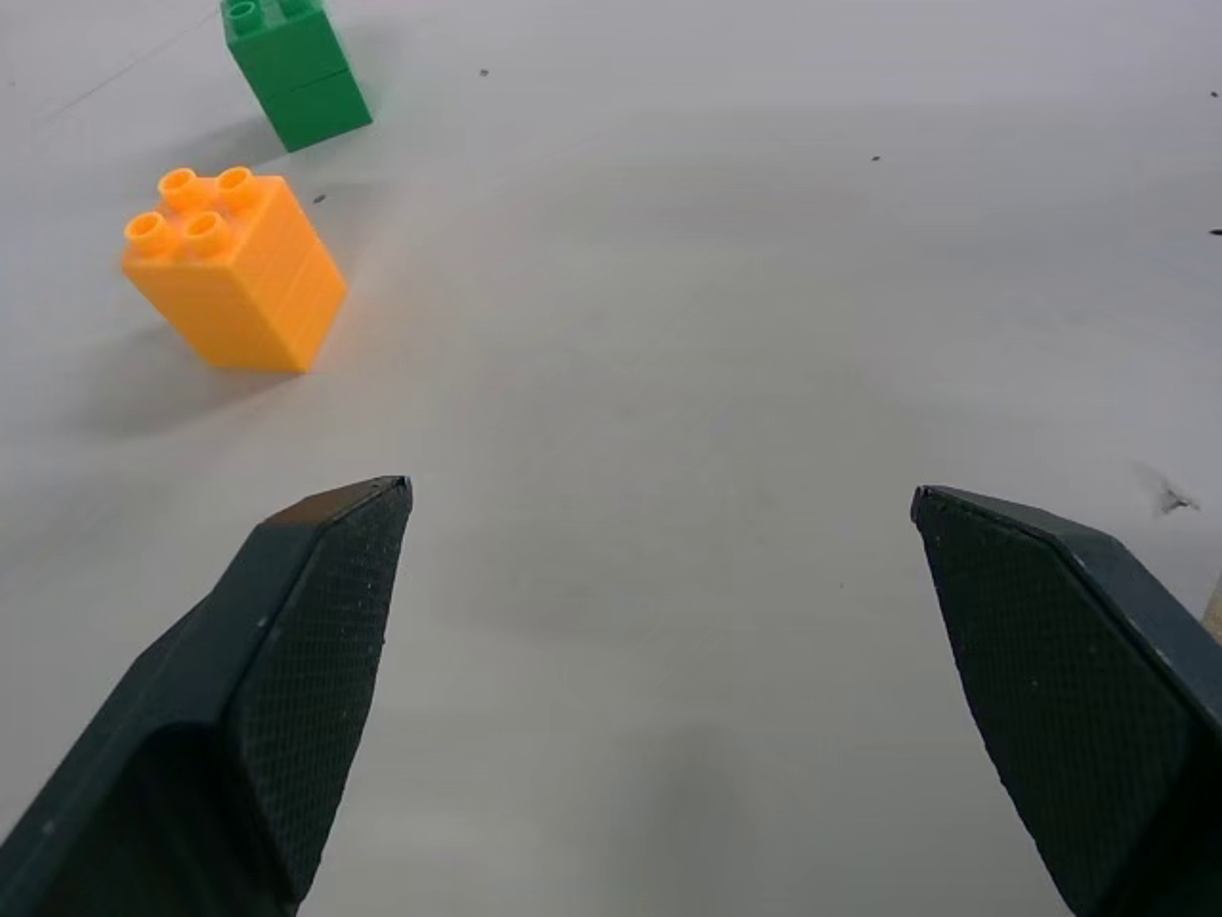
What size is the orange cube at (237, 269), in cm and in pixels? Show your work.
True span: about 4.5 cm
Opposite edges: (177, 327), (302, 210)
Span in pixels = sqrt((302 - 177)^2 + (327 - 210)^2) = 171 px
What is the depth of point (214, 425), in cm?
20.0
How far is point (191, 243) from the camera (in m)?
0.178
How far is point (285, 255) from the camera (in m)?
0.194
